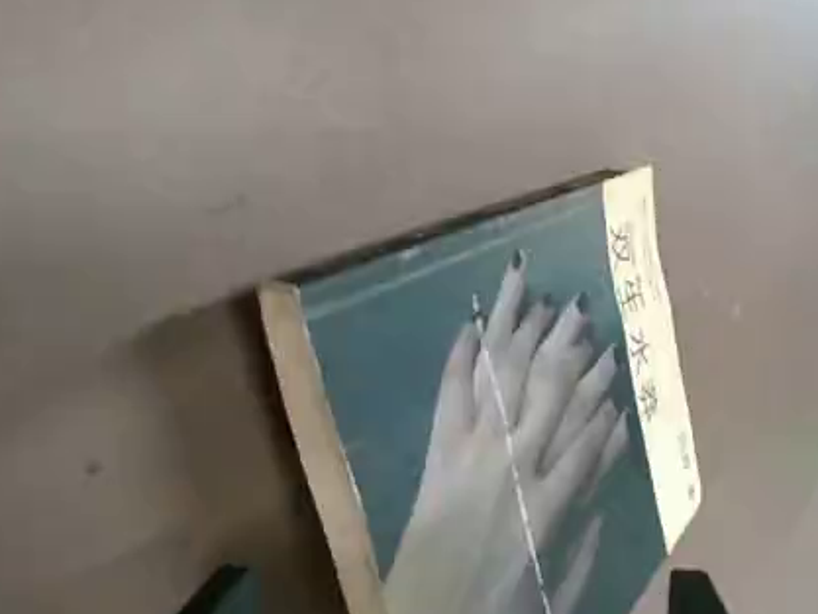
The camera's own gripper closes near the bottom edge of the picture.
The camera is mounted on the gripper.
What's the z-distance of the book seen at (479, 375) from the camera? (Unit: cm) Format: JSON
Answer: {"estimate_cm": 22.2}
In the picture from the camera on the wrist, what's the up/down difference between the book seen at (479, 375) and the gripper's direction line? (Unit: cm) Format: JSON Positive means down.
Answer: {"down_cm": -3.1}
